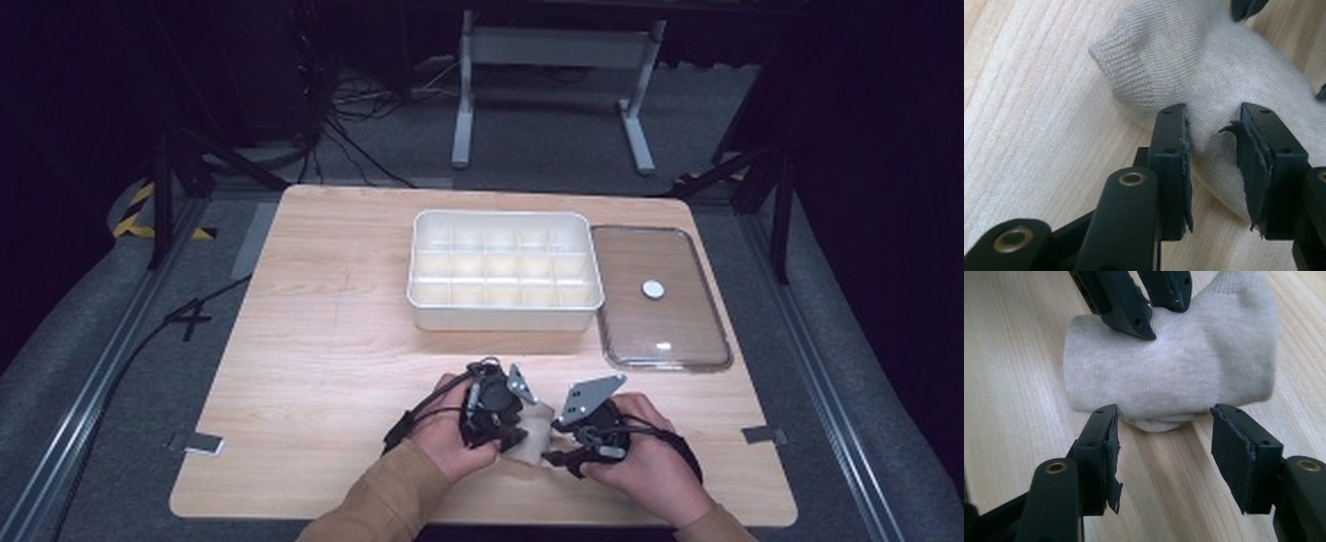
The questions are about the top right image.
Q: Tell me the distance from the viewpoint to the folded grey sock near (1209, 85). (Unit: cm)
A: approximately 8.9 cm
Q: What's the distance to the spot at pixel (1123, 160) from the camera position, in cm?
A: approximately 12.8 cm
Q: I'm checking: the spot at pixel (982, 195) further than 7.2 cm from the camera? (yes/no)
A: yes
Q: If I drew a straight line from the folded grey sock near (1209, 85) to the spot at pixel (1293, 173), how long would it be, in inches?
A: approximately 1.4 in
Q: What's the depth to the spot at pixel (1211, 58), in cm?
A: approximately 9.0 cm
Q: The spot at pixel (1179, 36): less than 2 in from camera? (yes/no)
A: no
